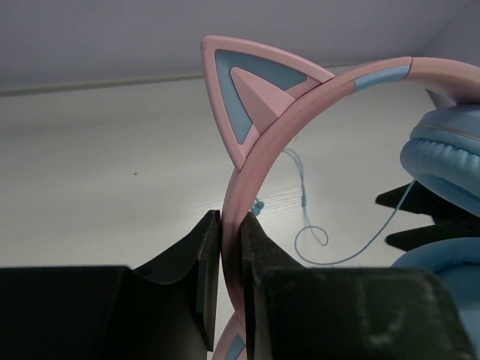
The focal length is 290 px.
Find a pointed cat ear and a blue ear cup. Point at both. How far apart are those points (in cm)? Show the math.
Pointed cat ear: pixel (253, 79), depth ≈ 11.7 cm
Blue ear cup: pixel (440, 155), depth ≈ 13.5 cm
Offset across the image ≈ 9.2 cm
Depth offset = 13.5 - 11.7 = 1.8 cm
Straight-line distance = √(offset across the image² + depth offset²) = √(9.2² + 1.8²) = 9.4 cm
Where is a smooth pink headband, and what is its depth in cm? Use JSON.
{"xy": [279, 112], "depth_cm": 12.0}
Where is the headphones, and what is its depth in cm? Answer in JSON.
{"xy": [267, 91], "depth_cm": 11.8}
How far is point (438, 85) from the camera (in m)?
0.128
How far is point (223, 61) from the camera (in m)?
0.115
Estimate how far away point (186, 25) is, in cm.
55.7
